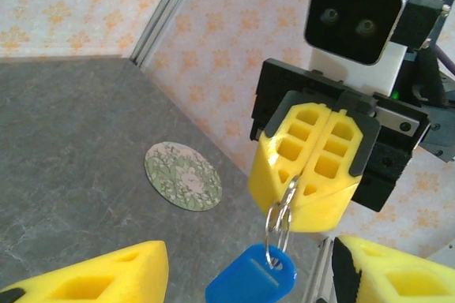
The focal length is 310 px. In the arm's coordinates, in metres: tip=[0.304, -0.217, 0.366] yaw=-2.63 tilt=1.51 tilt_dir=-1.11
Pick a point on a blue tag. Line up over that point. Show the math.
Blue tag: at (251, 285)
Going straight down, the gripper lands: below the image
Gap right in the image: about 0.018 m
Gap up in the image: about 0.010 m
Image right, in the arm's axes = (cos(yaw), sin(yaw)) = (cos(-2.63), sin(-2.63)) = (-0.872, -0.490)
Image up, in the arm's axes = (-sin(yaw), cos(yaw)) = (0.490, -0.872)
Move = gap right * image right + gap up * image up = 0.018 * (-0.872, -0.490) + 0.010 * (0.490, -0.872) = (-0.011, -0.018) m
Target = tip + move = (0.304, -0.217) + (-0.011, -0.018) = (0.293, -0.235) m
Distance to move = sqrt((-0.011)^2 + (-0.018)^2) = 0.021 m
Already lined up (within 0.02 m)? 0.021 >= 0.02, so no
